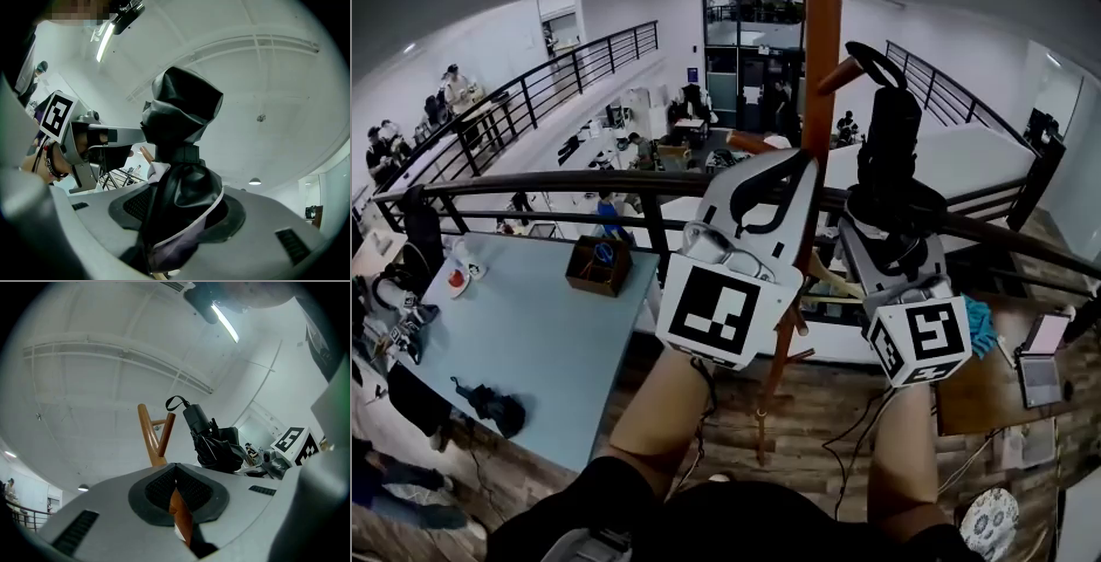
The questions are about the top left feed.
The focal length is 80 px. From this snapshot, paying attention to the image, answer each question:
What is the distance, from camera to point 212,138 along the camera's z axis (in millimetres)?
3131

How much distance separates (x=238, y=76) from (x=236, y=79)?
7.9cm

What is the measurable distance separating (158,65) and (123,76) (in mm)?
1472

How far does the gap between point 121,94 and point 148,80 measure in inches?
64.76

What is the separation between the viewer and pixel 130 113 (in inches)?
131.30

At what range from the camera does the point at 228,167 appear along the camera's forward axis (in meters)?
4.176

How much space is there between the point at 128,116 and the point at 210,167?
5523mm

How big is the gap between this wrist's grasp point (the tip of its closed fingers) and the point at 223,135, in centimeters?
319.7

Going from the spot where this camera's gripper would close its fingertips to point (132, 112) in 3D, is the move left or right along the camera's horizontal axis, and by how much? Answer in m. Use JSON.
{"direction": "left", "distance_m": 1.930}

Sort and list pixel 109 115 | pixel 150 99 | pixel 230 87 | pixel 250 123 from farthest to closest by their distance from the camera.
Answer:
pixel 109 115, pixel 150 99, pixel 250 123, pixel 230 87

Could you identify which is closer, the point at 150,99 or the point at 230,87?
the point at 230,87

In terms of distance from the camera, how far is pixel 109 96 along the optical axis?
259.3 centimetres

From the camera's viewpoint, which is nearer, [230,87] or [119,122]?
[230,87]

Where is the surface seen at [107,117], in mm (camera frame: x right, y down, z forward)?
(-3004, -1003, 2959)

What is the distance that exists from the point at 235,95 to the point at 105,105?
177.52 inches

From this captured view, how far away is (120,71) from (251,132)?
4691 millimetres

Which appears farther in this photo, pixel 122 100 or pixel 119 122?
pixel 119 122

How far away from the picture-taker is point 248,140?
92.94 inches

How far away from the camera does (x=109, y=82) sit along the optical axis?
232.0cm

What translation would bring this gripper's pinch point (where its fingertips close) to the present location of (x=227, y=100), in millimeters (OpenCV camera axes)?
(1330, -1082, 1678)

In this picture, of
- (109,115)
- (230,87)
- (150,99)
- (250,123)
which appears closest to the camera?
(230,87)

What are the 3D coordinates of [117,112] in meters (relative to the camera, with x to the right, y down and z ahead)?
(-2.564, -1.192, 3.088)

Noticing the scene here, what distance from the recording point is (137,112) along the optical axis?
11.099 ft

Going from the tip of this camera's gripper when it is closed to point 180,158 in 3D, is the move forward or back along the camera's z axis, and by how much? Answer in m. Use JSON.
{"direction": "back", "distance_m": 0.020}

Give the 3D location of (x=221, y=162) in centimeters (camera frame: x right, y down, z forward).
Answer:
(245.9, 119.7, 408.2)

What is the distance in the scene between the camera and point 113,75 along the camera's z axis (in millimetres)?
2084

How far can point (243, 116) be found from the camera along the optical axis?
1.896 meters
